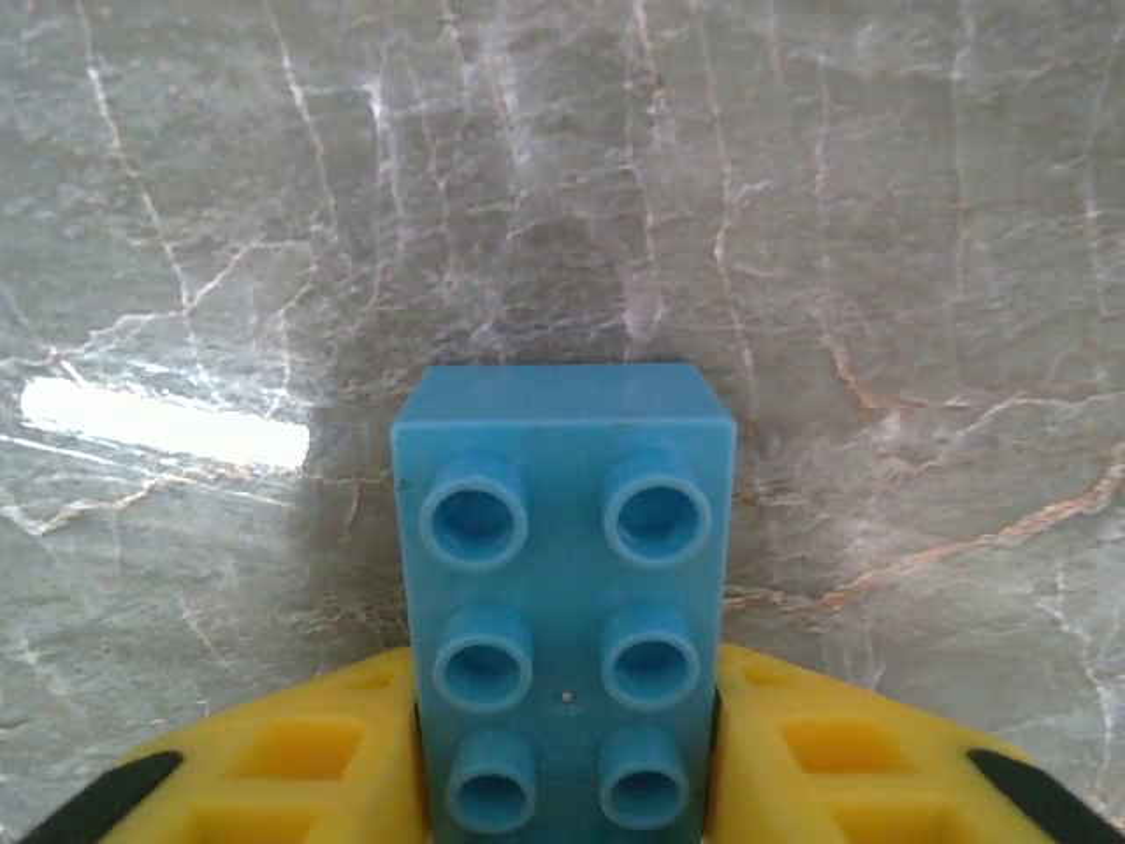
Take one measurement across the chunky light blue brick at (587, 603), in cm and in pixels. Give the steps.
Real size ≈ 3.1 cm
Opposite edges: (408, 603), (719, 603)
Apparent size = 719 - 408 = 311 px
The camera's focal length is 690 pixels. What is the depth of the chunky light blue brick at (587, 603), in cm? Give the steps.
Depth = focal length × real size / apparent size = 690 × 3.1 / 311 = 6.9 cm
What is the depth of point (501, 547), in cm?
6.3
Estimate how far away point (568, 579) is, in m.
0.07
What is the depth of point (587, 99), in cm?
7.1
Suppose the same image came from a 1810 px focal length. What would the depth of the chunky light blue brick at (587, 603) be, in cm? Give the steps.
Depth = focal length × real size / apparent size = 1810 × 3.1 / 311 = 18.0 cm
